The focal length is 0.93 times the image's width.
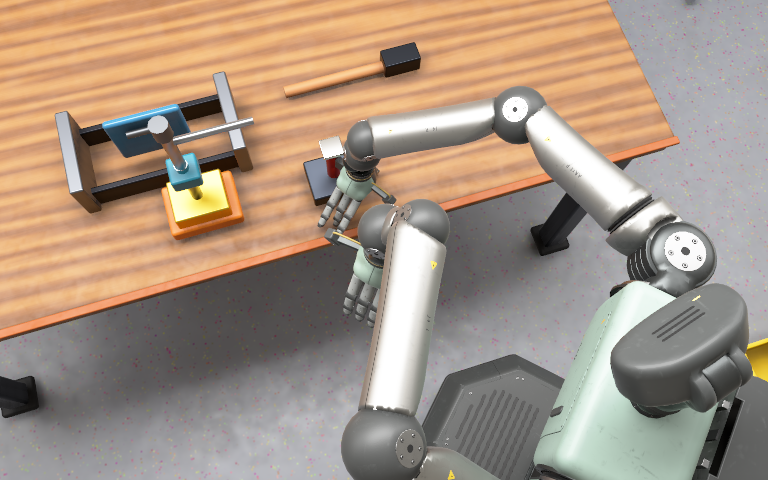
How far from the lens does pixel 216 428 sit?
2282 millimetres

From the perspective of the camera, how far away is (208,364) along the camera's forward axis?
2.35 metres

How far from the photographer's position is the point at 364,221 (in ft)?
3.20

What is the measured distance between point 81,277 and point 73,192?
0.631 ft

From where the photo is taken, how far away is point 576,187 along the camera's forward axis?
1164 mm

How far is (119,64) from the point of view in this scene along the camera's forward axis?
1732 millimetres

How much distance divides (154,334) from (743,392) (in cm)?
186.4

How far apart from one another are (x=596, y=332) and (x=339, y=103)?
0.89 meters

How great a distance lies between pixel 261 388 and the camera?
2327 millimetres

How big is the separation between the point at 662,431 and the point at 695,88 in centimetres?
213.2

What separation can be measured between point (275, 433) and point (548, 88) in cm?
135.3

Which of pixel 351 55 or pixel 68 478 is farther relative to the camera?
pixel 68 478

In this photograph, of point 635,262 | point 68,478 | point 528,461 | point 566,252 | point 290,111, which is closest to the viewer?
point 635,262

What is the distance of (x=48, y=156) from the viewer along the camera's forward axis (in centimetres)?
164.7

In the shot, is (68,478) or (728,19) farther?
(728,19)

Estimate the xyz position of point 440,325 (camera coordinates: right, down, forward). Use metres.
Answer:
(0.191, 0.289, 2.414)

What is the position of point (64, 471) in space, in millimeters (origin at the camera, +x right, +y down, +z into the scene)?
(-997, 722, 2226)

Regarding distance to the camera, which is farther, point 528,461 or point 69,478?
point 69,478

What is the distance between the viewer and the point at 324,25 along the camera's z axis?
178.7 centimetres

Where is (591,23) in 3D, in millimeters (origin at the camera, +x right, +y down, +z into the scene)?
(528, -551, 1814)

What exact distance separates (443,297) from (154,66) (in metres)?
1.21

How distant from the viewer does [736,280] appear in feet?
8.20

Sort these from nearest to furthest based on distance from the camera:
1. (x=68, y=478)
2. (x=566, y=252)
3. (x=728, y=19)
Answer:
(x=68, y=478) → (x=566, y=252) → (x=728, y=19)
